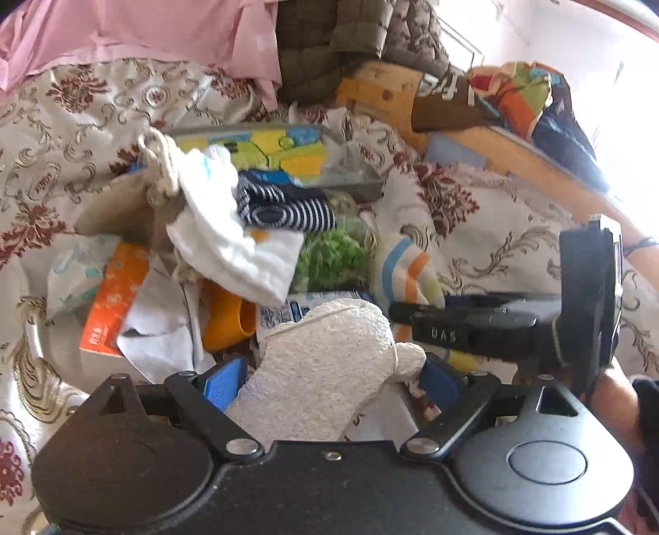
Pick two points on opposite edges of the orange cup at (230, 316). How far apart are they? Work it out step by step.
True size ≈ 3.5 cm
Edge pixels: (209, 316), (255, 317)
Apparent size = √((255 - 209)² + (317 - 316)²) = 46 px
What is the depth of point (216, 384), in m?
0.10
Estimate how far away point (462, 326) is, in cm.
17.5
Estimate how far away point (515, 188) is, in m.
0.41
